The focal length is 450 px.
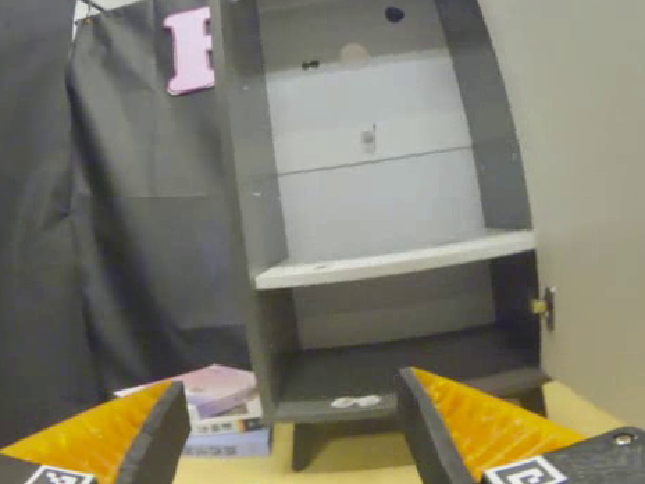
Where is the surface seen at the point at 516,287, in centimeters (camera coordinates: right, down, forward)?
(28.8, 8.8, 62.2)

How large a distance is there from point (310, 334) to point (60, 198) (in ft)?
2.650

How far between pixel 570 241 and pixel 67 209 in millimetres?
1169

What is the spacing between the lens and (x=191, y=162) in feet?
3.708

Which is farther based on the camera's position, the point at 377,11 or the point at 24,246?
the point at 24,246

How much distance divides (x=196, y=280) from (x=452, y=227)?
64.7 cm

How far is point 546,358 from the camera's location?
0.478 m

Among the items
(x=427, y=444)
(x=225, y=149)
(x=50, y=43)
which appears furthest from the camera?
(x=50, y=43)

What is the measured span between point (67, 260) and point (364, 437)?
885mm

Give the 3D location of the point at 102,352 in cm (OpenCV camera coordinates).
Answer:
(-58.7, 37.7, 109.7)

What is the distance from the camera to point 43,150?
1.038 meters

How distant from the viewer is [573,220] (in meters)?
0.394

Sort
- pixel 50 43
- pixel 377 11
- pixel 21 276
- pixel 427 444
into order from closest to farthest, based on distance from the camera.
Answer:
pixel 427 444 < pixel 377 11 < pixel 21 276 < pixel 50 43

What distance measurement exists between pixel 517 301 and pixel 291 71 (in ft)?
1.988

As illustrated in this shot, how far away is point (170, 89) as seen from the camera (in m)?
1.177

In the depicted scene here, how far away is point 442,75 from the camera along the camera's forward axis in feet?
2.475

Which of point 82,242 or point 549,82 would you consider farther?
point 82,242

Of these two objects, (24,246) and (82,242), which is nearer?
(24,246)

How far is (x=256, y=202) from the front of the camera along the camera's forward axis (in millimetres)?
587

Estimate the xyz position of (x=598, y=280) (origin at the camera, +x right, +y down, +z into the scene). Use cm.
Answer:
(25.7, 5.5, 36.1)

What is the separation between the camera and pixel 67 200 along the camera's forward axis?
1.089 metres

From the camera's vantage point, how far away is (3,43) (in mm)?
891

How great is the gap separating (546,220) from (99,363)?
115.2 cm
